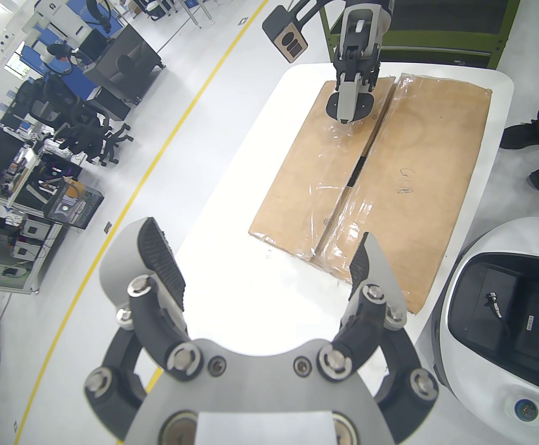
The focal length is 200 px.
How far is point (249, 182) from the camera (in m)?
0.579
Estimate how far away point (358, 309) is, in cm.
7.6
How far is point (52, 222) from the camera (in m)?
2.543
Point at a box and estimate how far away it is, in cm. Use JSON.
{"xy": [396, 178], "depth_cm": 25.0}
